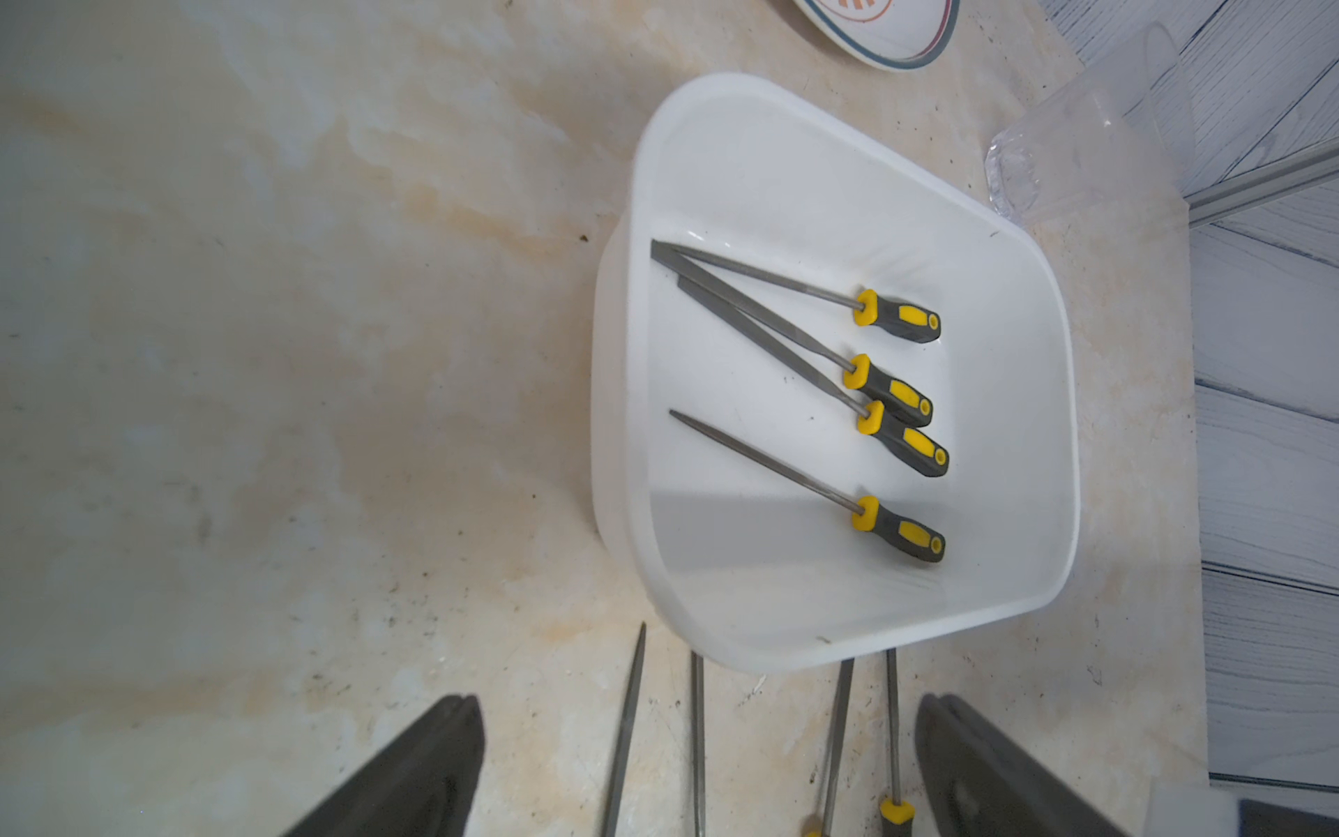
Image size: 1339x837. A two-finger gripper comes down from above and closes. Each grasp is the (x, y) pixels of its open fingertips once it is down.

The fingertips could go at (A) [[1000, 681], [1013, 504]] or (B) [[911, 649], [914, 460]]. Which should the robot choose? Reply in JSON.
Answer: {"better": "B", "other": "finger_hits_object"}

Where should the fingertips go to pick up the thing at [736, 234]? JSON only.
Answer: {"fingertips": [[506, 305], [667, 332]]}

